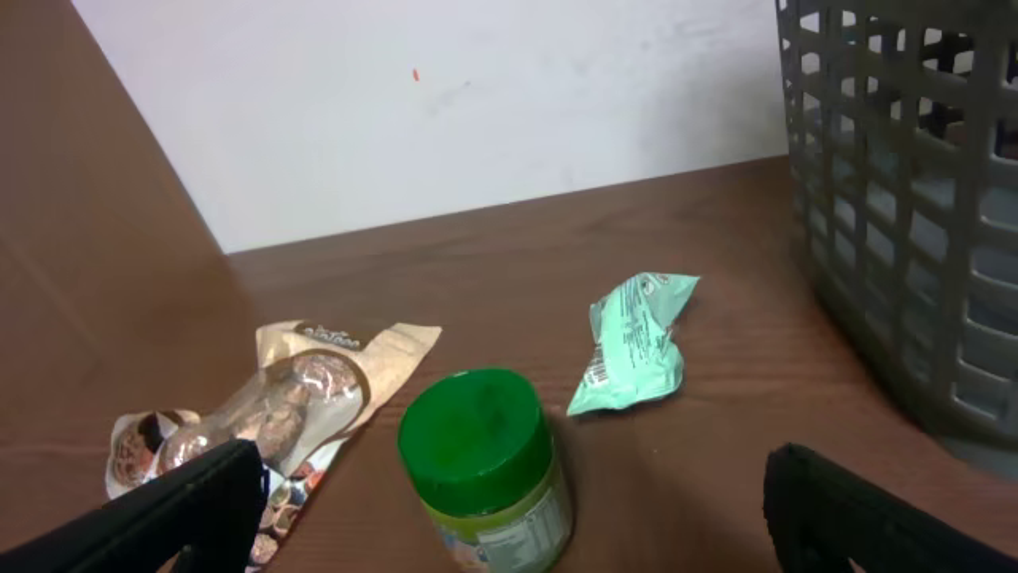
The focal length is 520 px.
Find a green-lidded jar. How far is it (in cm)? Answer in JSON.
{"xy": [479, 454], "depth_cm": 21.2}
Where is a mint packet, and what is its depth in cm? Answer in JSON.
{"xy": [633, 368], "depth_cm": 29.3}
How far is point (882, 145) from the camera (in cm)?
21.5
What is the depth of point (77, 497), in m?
0.377
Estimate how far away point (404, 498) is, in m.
0.305
